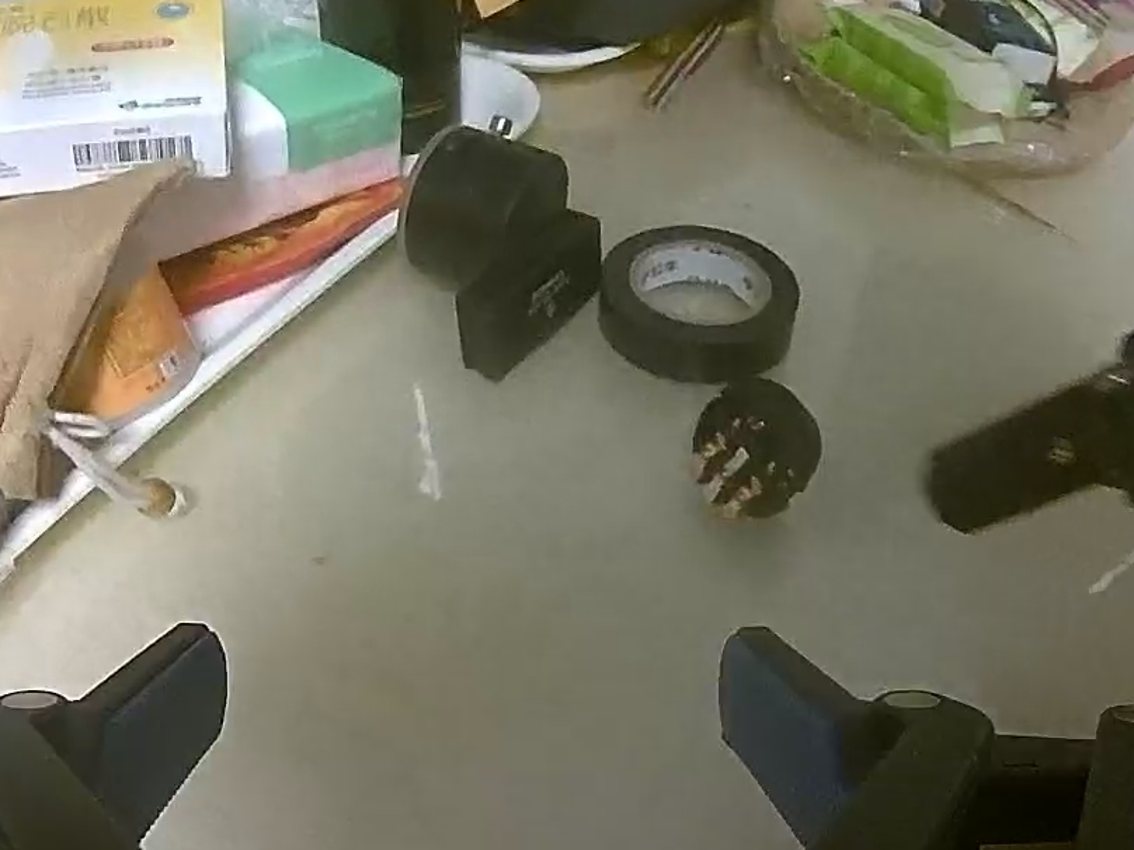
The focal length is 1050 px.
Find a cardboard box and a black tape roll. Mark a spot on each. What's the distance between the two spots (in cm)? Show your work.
Cardboard box: pixel (73, 89), depth: about 32.3 cm
Black tape roll: pixel (674, 348), depth: about 35.1 cm
Difference across the image: about 22.1 cm
Depth difference = 35.1 - 32.3 = 2.8 cm
Total distance = sqrt(difference across the image^2 + depth difference^2) = sqrt(22.1^2 + 2.8^2) = 22.3 cm
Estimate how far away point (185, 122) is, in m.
0.323
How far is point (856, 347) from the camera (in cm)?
36.9
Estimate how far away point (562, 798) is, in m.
0.248
